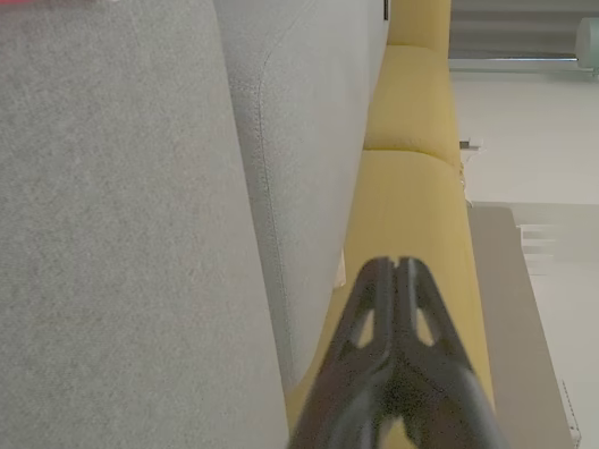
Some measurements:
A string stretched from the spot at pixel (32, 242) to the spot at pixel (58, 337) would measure 0.04 metres.
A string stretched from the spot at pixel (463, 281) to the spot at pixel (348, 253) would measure 0.28 metres.
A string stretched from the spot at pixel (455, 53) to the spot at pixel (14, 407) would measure 3.93 metres.
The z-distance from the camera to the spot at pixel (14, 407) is 0.19 metres.
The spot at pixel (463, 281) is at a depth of 1.24 metres.
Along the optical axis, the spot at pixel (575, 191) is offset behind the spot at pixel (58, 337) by 1.90 metres.
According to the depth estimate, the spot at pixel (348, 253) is 1.30 metres from the camera.
